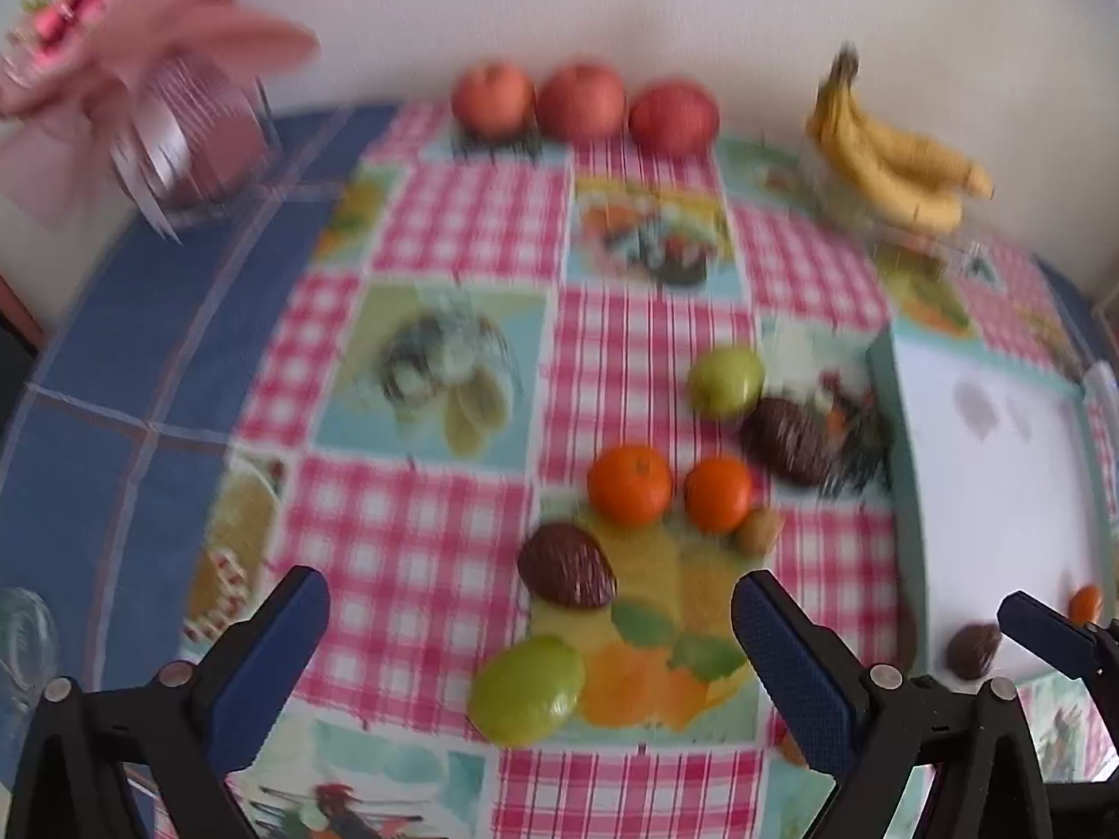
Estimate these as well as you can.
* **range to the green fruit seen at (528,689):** 0.16 m.
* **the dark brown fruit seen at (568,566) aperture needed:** 0.04 m.
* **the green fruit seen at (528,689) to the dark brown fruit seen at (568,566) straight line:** 0.05 m.
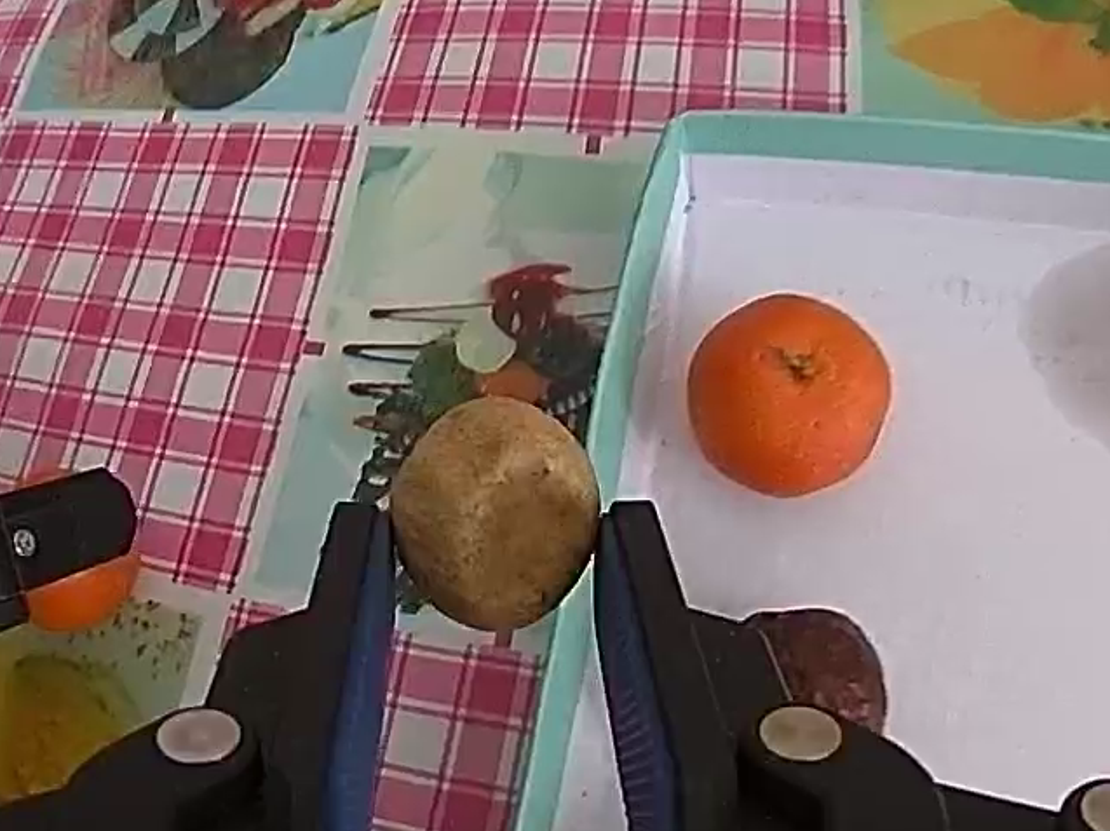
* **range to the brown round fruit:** 0.11 m.
